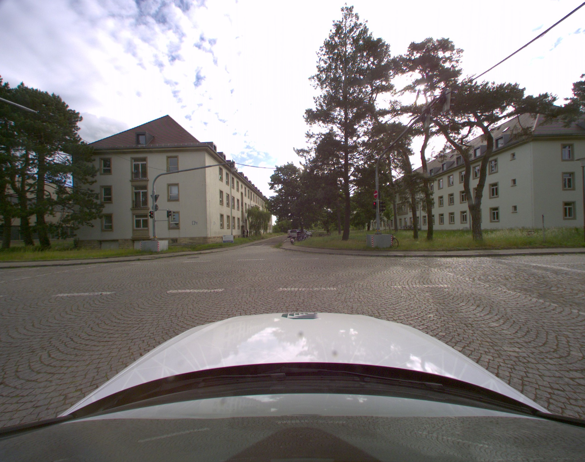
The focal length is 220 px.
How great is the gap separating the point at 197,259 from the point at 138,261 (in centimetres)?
386

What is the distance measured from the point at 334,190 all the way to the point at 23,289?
19.8m

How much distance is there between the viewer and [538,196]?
26525 millimetres

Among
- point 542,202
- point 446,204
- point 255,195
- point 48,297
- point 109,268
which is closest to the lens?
point 48,297

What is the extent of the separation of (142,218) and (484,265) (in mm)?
32664

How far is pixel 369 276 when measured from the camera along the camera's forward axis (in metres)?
6.90

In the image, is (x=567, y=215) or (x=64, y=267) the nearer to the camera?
(x=64, y=267)

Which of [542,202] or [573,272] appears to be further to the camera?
[542,202]

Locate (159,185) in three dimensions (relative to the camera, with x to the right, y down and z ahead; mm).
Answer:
(-16911, -5329, 27086)

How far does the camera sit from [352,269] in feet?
27.0

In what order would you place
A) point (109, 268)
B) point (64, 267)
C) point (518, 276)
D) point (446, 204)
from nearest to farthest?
point (518, 276) < point (109, 268) < point (64, 267) < point (446, 204)

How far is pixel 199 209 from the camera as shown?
2693cm

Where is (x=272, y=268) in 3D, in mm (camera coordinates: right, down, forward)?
(-958, 1550, 8780)

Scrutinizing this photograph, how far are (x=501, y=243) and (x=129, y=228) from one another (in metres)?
36.4

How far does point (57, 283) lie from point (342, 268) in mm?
9837

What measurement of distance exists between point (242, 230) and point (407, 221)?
4267 centimetres

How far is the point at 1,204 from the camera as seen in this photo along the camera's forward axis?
1900 cm

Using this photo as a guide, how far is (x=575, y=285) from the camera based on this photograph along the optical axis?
215 inches

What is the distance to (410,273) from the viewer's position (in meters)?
7.29

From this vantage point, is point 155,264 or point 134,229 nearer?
point 155,264

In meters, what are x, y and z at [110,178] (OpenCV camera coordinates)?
(-23.14, -6.25, 27.16)

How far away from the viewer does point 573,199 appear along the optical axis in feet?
86.9

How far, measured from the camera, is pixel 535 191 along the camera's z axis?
2654 cm
